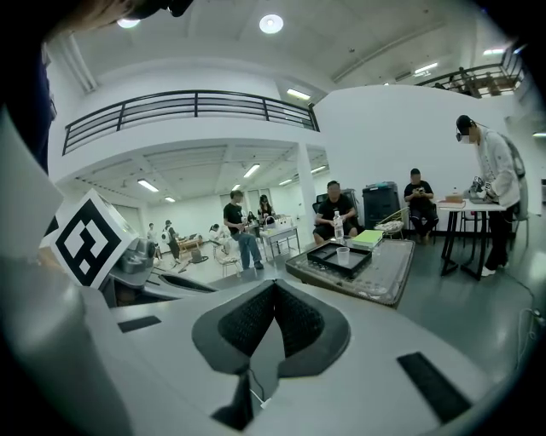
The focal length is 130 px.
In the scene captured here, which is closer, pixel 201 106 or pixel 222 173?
pixel 201 106

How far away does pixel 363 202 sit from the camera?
6.550 ft

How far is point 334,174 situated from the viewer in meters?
3.137

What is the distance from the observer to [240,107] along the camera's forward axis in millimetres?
2243

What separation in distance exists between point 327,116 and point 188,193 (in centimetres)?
560.5

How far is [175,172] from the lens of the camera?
9.984ft

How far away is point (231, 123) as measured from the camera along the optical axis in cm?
197.5

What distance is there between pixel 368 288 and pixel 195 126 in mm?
2777

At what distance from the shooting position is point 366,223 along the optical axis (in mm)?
2009

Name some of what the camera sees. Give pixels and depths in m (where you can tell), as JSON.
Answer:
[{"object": "tray", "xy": [326, 258]}, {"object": "cup", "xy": [344, 255], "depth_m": 0.581}]

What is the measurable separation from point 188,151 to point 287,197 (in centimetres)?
449.3

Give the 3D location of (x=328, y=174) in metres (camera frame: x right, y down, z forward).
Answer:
(2.611, -2.053, 5.791)

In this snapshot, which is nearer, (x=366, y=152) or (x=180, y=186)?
(x=366, y=152)

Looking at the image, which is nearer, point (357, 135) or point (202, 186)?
point (357, 135)

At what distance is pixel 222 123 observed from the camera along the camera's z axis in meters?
1.902

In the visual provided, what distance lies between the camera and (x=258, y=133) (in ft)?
7.345

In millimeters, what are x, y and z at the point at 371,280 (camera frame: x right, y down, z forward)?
(403, 262, 427)

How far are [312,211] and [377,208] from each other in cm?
137.9
